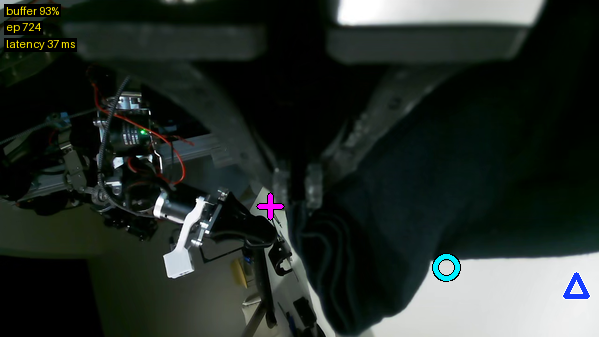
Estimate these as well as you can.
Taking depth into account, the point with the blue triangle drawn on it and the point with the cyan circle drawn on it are 8.0 cm apart.
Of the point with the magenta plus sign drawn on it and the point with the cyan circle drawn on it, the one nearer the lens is the point with the cyan circle drawn on it.
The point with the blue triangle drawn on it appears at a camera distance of 11.6 cm.
